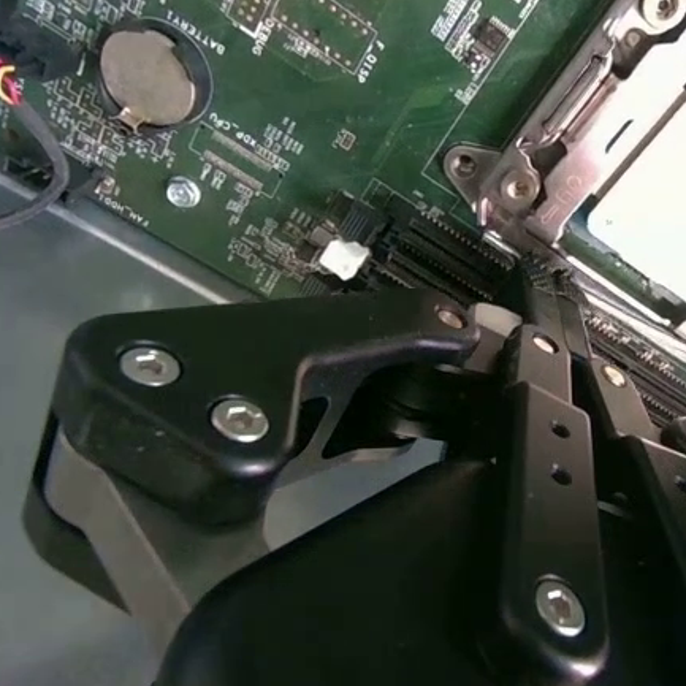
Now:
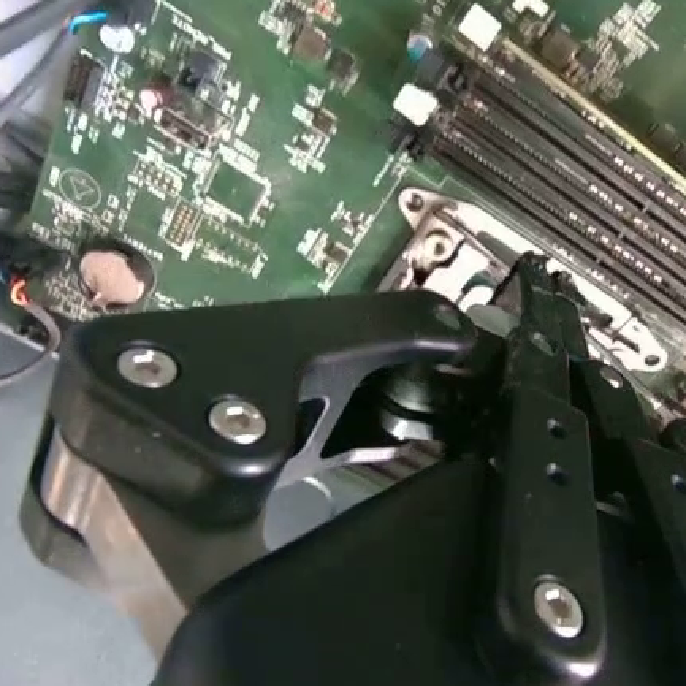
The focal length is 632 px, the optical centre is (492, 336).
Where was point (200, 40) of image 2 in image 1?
out of view
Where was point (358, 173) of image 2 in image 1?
out of view
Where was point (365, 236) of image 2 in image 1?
[538, 6]
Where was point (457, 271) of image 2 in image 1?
[683, 52]
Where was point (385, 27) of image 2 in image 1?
out of view
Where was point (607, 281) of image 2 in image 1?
out of view
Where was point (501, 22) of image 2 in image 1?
out of view
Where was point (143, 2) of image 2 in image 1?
out of view
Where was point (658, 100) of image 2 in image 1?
out of view
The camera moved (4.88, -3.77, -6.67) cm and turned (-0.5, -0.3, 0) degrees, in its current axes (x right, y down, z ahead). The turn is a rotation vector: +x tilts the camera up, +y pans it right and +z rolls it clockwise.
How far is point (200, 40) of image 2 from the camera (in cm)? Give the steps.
In image 1: out of view, so can't triangulate
Depth ≈ 16.3 cm
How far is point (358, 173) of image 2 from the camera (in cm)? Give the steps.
In image 1: out of view, so can't triangulate
Depth ≈ 18.1 cm
